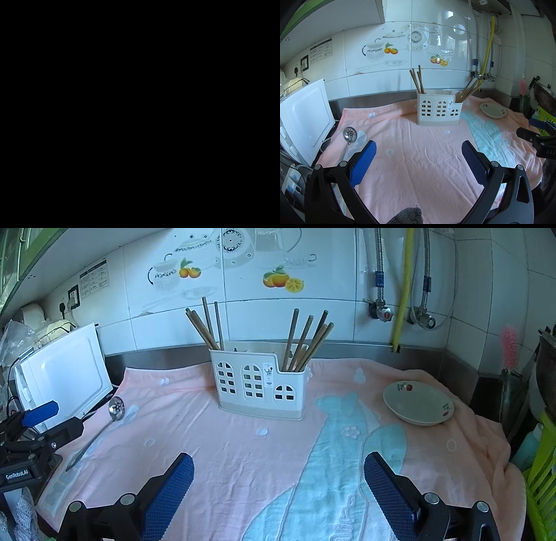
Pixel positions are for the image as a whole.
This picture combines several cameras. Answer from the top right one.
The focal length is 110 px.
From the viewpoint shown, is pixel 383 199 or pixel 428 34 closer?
pixel 383 199

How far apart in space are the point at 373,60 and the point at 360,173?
483mm

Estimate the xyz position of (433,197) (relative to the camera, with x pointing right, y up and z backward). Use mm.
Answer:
(34, -205, -188)

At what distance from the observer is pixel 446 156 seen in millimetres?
308

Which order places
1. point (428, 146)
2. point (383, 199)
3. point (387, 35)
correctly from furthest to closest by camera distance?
point (387, 35), point (428, 146), point (383, 199)

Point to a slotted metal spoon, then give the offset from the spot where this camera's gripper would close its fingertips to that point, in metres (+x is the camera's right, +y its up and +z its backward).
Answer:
(349, 135), offset (-0.267, -0.058, -0.209)

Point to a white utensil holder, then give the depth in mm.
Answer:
(439, 108), 419 mm

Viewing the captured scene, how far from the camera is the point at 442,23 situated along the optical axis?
15.70 inches

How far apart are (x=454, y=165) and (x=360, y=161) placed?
0.281 metres

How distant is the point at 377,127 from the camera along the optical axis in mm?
424

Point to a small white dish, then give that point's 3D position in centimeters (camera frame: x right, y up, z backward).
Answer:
(492, 110), at (47.1, 0.7, -55.9)

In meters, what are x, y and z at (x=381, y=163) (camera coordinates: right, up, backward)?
(-0.112, -0.156, -0.276)

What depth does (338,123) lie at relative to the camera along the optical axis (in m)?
0.437

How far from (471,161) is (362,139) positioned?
0.383 meters

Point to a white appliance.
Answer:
[302,113]

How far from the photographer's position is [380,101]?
1.627 feet

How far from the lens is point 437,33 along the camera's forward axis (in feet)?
1.390

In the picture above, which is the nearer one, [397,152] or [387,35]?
[397,152]

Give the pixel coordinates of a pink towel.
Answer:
[418,155]

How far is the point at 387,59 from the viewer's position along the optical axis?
436mm

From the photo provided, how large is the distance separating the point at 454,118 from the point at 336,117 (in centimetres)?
62.3

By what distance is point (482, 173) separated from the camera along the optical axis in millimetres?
62
